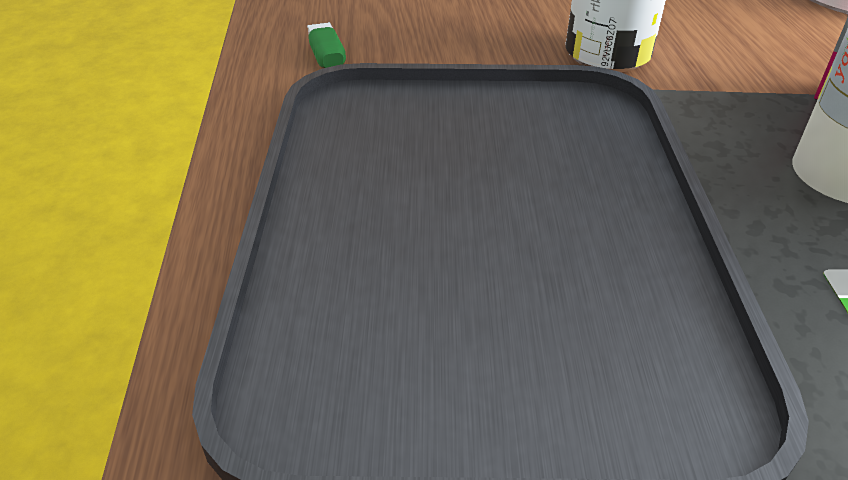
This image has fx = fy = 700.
Operator: Work out how far the plug at 326,45 is from the tray at 488,292. I need it in mm.
Robot: My estimate is 246 mm.
Operator: what depth is the spot at pixel 666,74 at
I need it in mm.
Robot: Around 488 mm.
Operator: Quick one: how much further out is the plug at 326,45 than the spot at pixel 712,245? I need it in mm.
Robot: Close to 146 mm.
Operator: Is the tray at 488,292 more than 100 mm from where the picture was taken?
Robot: yes
Operator: Quick one: how much further out is the spot at pixel 30,180 than the spot at pixel 813,155? I need it in mm.
Robot: 1008 mm more distance.
Operator: How far back from the spot at pixel 708,378 is the spot at pixel 415,78 along the optical axis? I need it in mm.
Robot: Depth difference is 183 mm.
Operator: Tell me if the spot at pixel 395,66 is nearer to the camera than 810 mm.
Robot: yes
